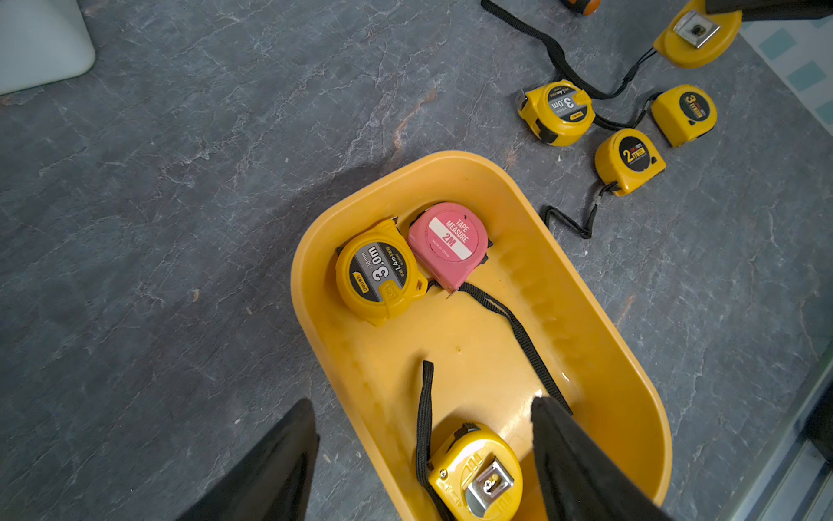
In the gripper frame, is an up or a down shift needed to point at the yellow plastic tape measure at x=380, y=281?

down

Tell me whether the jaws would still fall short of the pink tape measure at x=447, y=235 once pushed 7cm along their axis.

yes

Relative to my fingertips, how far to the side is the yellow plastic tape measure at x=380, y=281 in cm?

left 2.8cm

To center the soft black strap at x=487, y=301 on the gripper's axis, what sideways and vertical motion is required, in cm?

right 5.6cm / down 5.6cm

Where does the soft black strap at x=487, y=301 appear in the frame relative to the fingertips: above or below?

above

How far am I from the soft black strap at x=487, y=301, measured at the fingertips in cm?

about 15.9cm

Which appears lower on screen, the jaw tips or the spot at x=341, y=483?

the spot at x=341, y=483

